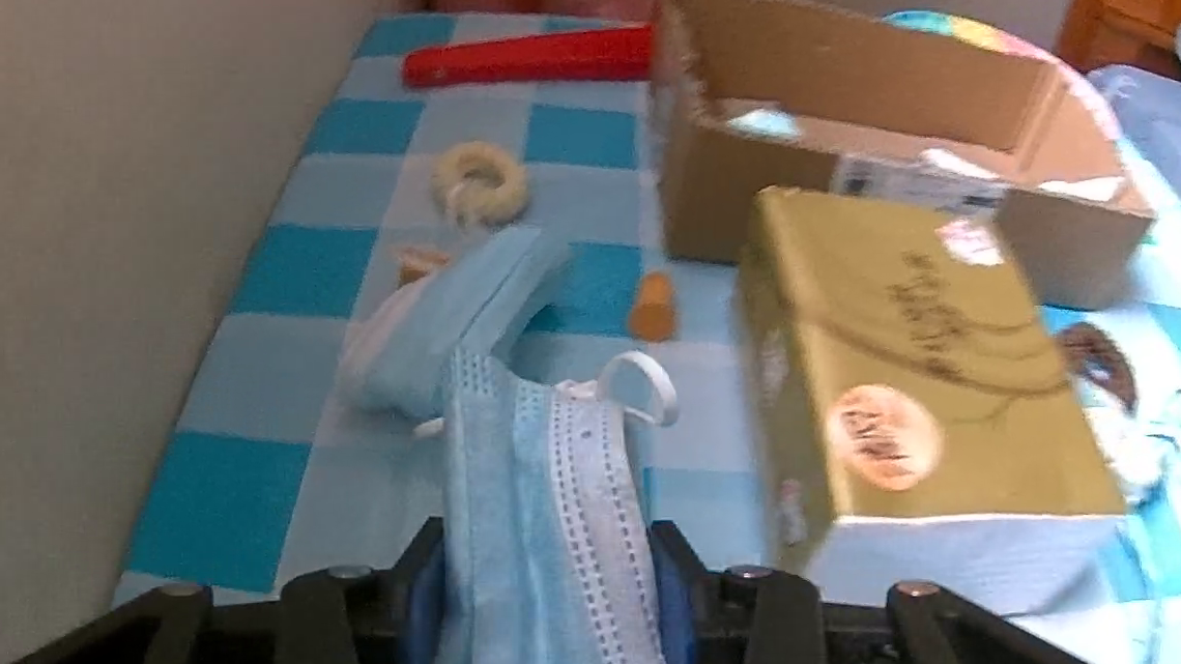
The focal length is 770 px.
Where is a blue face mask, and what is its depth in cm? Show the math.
Location: (478, 300)
Edges: (360, 405), (549, 234)
Size in pixels = √((549 - 360)² + (405 - 234)²) = 255 px
Physical size ≈ 8.6 cm
Depth = focal length · physical size / size in pixels = 770 · 8.6 / 255 = 26.0 cm
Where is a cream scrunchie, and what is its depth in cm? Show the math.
Location: (478, 179)
Edges: (432, 183), (527, 183)
Size in pixels = 527 - 432 = 95 px
Physical size ≈ 4.1 cm
Depth = focal length · physical size / size in pixels = 770 · 4.1 / 95 = 33.2 cm
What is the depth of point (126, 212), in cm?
20.6
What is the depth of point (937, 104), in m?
0.38
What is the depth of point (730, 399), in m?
0.27
